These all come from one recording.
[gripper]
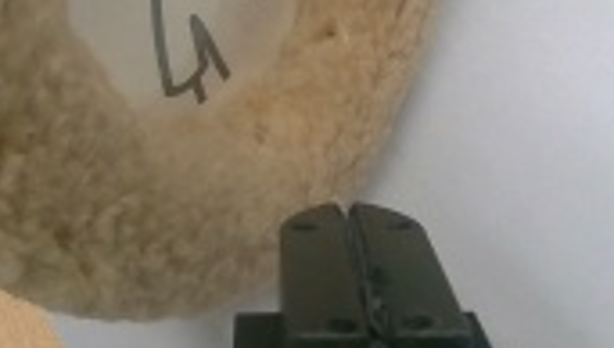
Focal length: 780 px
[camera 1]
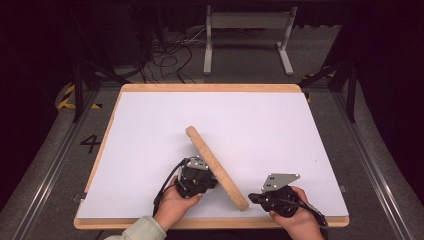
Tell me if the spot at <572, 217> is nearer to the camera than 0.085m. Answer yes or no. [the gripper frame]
No
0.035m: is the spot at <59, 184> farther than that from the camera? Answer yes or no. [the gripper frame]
Yes
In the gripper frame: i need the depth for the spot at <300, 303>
About 0.083m.
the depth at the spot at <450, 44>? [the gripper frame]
The camera is 0.171m from the spot at <450, 44>.
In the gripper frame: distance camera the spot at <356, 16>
Depth: 0.154m.
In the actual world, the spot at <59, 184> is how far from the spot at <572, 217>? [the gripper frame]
Approximately 0.105m.
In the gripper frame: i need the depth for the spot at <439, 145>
Its depth is about 0.159m.
